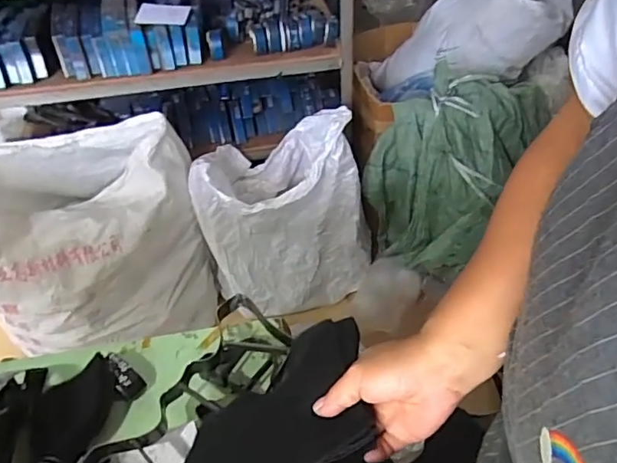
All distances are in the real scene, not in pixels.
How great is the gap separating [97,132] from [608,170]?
147.6 cm

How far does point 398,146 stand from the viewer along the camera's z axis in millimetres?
1587

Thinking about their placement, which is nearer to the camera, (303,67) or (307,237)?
(303,67)

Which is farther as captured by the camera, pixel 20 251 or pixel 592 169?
pixel 20 251

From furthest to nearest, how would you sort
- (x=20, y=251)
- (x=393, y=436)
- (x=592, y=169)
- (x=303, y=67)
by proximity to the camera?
(x=303, y=67) > (x=20, y=251) > (x=393, y=436) > (x=592, y=169)

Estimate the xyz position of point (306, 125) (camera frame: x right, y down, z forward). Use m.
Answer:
(-0.002, -0.315, 1.549)

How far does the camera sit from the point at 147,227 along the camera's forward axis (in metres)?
1.430

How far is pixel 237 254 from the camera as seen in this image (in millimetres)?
1609

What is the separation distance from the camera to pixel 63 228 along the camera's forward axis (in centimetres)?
139.0

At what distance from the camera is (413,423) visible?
42.8 centimetres

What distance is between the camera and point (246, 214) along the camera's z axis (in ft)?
4.841

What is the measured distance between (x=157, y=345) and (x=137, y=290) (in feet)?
2.363

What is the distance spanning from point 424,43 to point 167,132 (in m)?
0.956

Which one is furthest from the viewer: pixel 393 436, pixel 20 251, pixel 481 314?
pixel 20 251

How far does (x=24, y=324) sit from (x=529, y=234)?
1.417 m

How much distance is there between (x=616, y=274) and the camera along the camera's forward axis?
0.195 m

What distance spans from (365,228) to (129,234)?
0.708 metres

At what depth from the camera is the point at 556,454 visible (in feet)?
0.713

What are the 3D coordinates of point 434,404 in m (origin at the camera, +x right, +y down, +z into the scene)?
(0.099, 0.135, 0.405)

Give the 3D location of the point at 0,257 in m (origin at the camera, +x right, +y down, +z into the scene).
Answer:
(-0.738, 0.063, 1.309)

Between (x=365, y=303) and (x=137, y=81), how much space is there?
936 mm

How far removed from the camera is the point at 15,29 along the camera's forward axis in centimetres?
147.2

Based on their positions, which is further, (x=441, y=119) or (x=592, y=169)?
(x=441, y=119)
